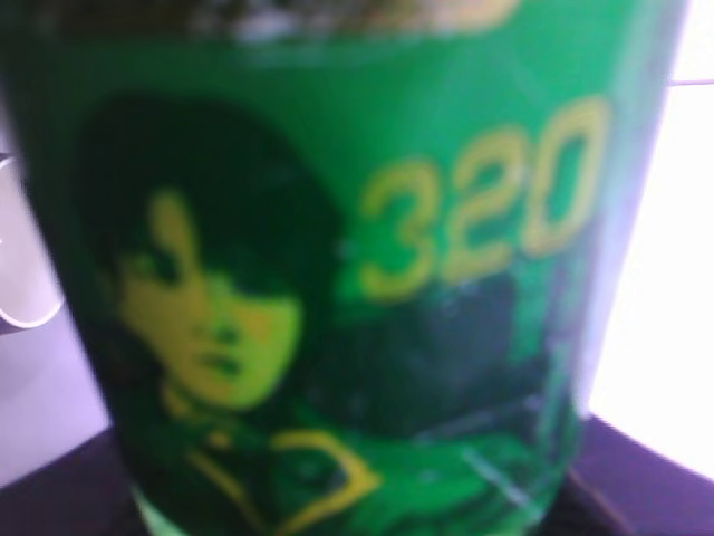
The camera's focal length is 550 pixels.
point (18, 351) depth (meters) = 0.331
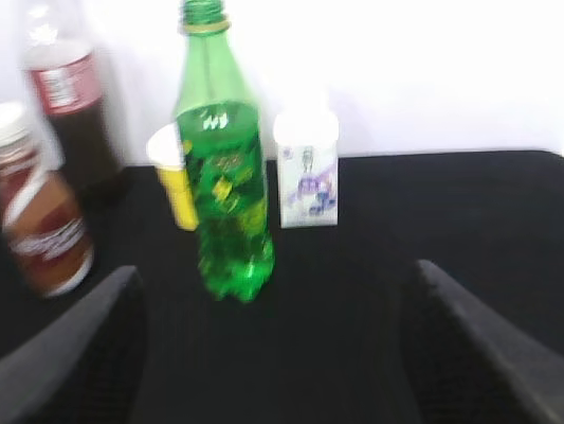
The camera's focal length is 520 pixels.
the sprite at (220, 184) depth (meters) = 0.342
